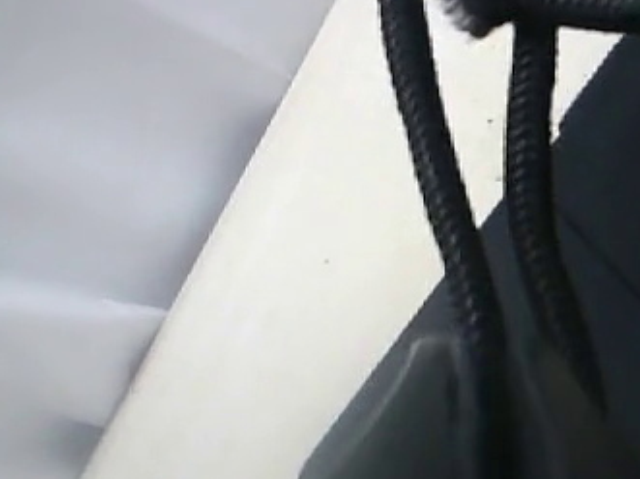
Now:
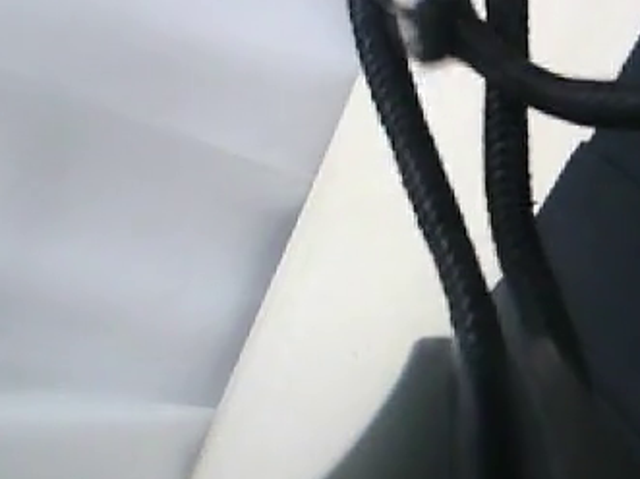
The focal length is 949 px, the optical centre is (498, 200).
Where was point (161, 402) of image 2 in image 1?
[109, 299]
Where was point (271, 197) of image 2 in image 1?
[248, 94]
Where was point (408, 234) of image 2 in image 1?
[396, 144]
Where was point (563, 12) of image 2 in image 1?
out of view
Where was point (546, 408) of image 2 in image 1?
on the gripper
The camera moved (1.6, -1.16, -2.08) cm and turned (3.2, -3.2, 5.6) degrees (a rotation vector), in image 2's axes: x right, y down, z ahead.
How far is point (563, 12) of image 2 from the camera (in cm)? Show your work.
In image 1: out of view, so can't triangulate
Depth ≈ 34.0 cm
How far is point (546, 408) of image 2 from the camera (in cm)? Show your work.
In image 1: it moves with the camera, so can't triangulate
Depth ≈ 9.5 cm
